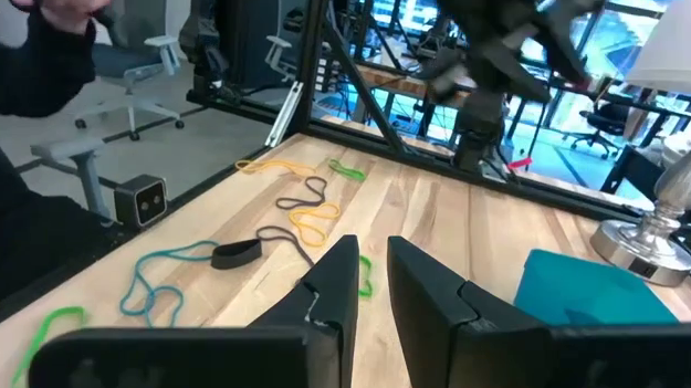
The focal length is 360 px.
Could you estimate how far pixel (22, 164) is from the camera?
Options: 1.96 meters | 2.81 meters
1.96 meters
Estimate how far pixel (131, 126) lies from pixel (594, 154) in the physical scene.
Options: 2.90 meters | 4.81 meters
4.81 meters
Any idea how far pixel (630, 138) is from pixel (259, 19)?
Options: 1.26 meters | 4.32 meters | 2.33 meters | 7.99 meters
4.32 meters
whats closer to the camera pixel (190, 100) or pixel (285, 82)
Options: pixel (285, 82) | pixel (190, 100)
pixel (190, 100)
Looking at this photo, would you say pixel (131, 126) is nearer to the camera than pixel (630, 138)?
Options: Yes | No
Yes
Now determine: pixel (259, 19) or pixel (594, 154), which is farther from the camera?
Options: pixel (594, 154) | pixel (259, 19)
pixel (594, 154)
